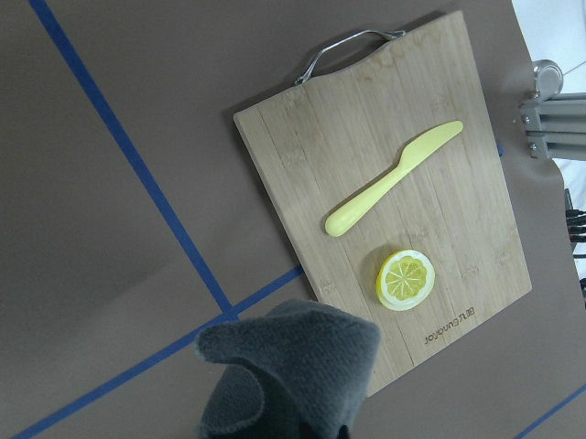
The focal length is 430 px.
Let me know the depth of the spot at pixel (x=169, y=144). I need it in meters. It's about 0.352 m away.
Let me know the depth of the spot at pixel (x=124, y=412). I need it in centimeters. Somewhere near 38.9 cm.
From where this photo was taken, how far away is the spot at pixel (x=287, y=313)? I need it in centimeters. 15.7 cm, roughly.
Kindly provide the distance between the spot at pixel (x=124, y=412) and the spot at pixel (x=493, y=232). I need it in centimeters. Close to 41.8 cm.
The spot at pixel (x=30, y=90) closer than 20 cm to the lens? no
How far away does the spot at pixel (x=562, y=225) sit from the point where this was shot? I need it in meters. Roughly 0.521 m.
